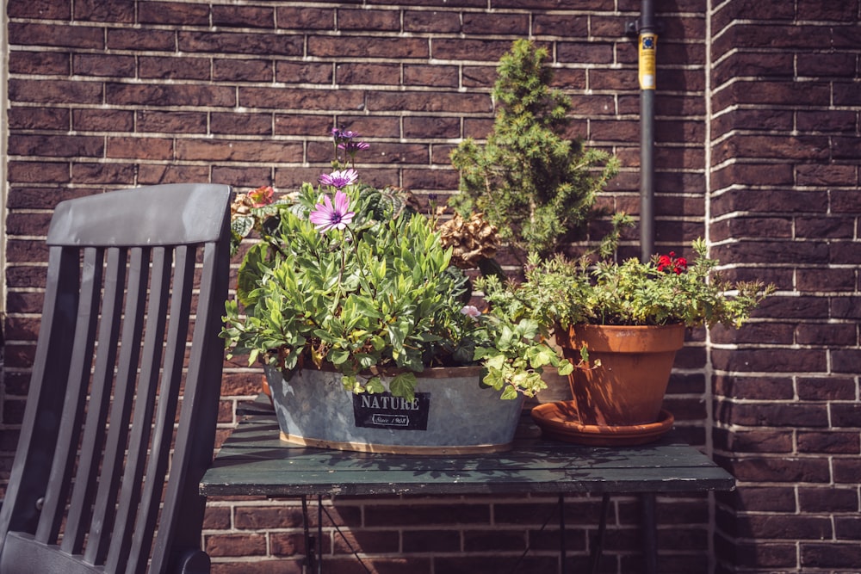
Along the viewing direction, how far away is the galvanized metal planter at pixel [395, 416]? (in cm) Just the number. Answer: 115.8
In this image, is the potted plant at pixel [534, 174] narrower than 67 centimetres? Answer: Yes.
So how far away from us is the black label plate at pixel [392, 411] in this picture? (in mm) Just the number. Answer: 1158
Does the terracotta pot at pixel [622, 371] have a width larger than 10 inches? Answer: No.
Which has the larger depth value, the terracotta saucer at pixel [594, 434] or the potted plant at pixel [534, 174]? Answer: potted plant
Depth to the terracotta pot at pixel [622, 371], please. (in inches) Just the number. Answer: 48.9
